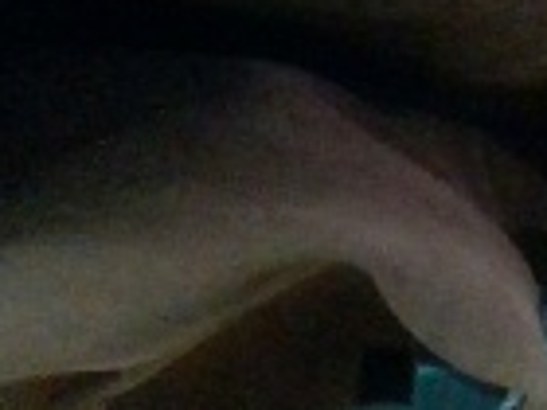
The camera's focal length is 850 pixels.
| the surface at (x=283, y=341) distance from lens | 14.8 centimetres |
| the surface at (x=513, y=396) distance from lens | 7.9 centimetres |
| the surface at (x=9, y=275) distance from lens | 8.5 centimetres |
